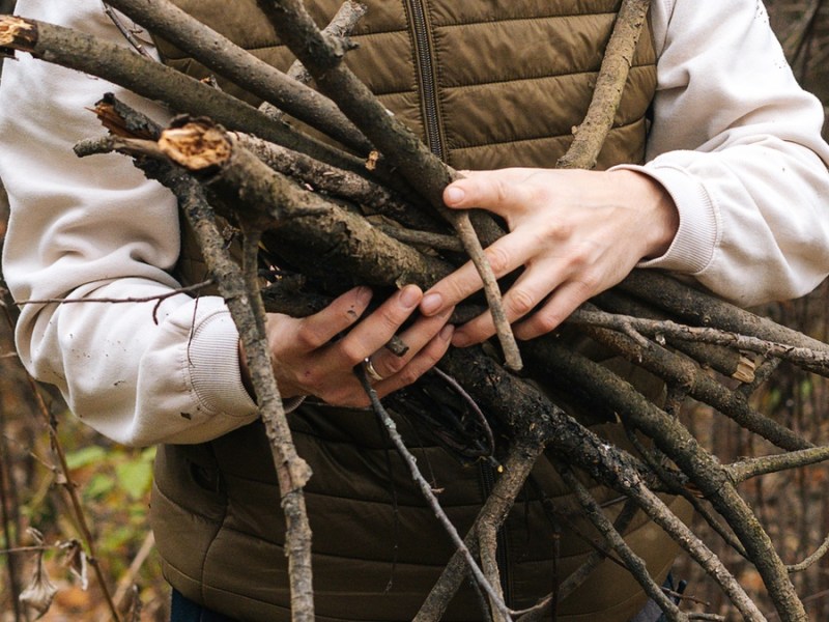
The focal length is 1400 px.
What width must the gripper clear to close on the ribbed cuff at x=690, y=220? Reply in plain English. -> The ribbed cuff at x=690, y=220: about 8.0 centimetres.
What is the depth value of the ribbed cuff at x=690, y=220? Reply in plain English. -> Maybe 100.9 centimetres.
